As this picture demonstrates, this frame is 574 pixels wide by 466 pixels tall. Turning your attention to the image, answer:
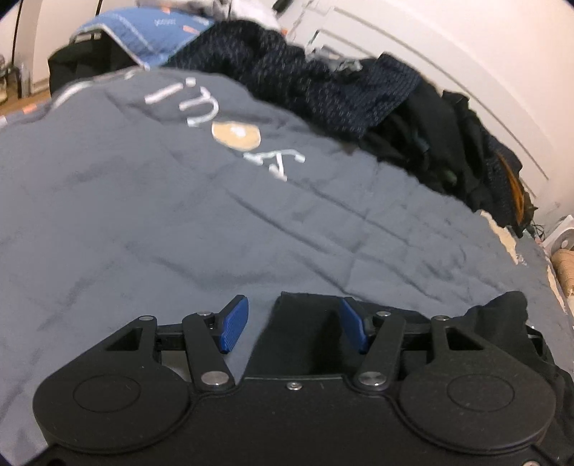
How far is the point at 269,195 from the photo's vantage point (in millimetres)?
244

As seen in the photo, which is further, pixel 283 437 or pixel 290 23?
pixel 290 23

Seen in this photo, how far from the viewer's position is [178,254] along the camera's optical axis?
0.541ft

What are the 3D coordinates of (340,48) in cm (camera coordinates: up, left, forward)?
(105.1, -25.9, 121.5)

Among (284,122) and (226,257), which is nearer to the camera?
(226,257)

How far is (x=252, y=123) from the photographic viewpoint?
12.28 inches

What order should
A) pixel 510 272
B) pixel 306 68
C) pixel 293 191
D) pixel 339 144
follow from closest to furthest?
pixel 293 191 → pixel 306 68 → pixel 339 144 → pixel 510 272

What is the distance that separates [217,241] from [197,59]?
0.346 metres

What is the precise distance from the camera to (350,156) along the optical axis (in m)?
0.378

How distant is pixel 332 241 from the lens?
239 mm

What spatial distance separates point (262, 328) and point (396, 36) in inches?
61.86

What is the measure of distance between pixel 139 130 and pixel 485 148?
75.6 cm

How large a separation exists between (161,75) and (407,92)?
42.8 centimetres

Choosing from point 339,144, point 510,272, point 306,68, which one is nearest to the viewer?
point 306,68

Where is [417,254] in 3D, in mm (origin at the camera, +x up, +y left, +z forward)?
(-21, -144, 289)

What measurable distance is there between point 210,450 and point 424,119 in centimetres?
54.1

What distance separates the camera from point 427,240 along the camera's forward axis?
32.2 centimetres

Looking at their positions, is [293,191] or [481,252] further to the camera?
[481,252]

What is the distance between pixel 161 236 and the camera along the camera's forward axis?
0.547ft

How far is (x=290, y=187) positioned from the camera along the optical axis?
0.265 m

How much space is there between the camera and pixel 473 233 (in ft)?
1.444

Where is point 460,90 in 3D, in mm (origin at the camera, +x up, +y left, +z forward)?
(806, -918, 1102)

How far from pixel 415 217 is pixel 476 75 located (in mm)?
1384
